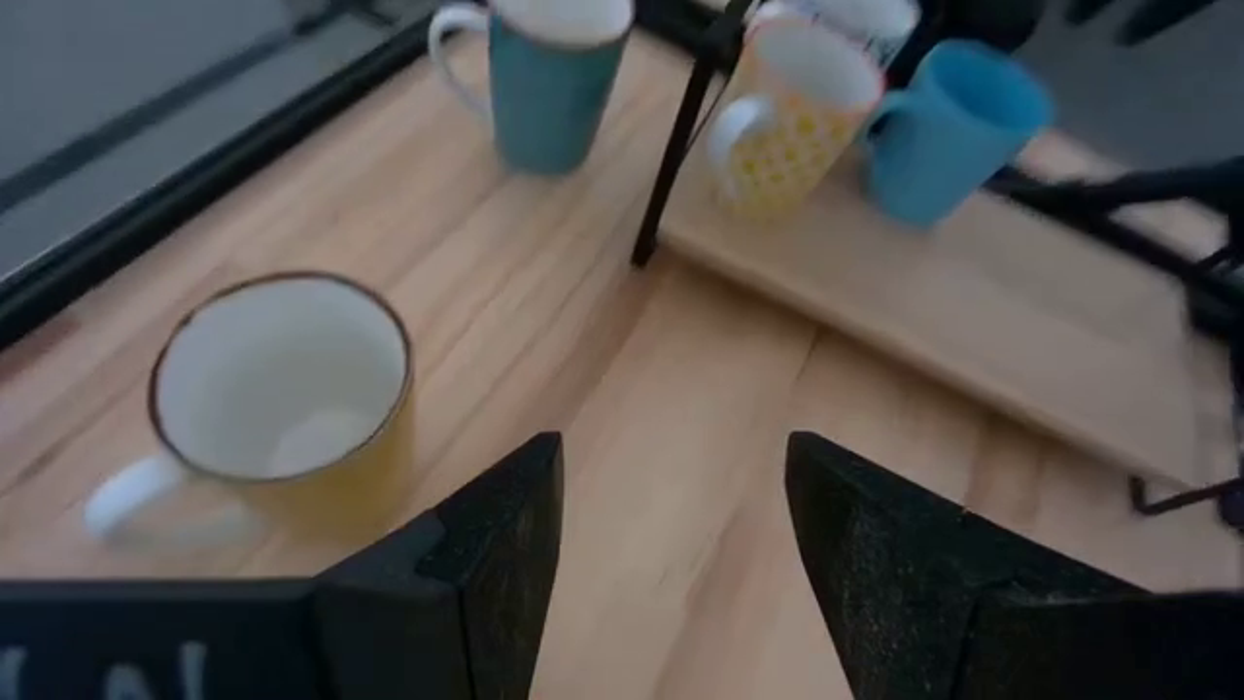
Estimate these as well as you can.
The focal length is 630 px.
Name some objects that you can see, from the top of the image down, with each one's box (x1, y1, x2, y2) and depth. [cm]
1. teal mug: [428, 0, 634, 175], 38.9 cm
2. yellow patterned mug: [708, 18, 884, 218], 34.7 cm
3. yellow mug: [86, 272, 414, 548], 24.7 cm

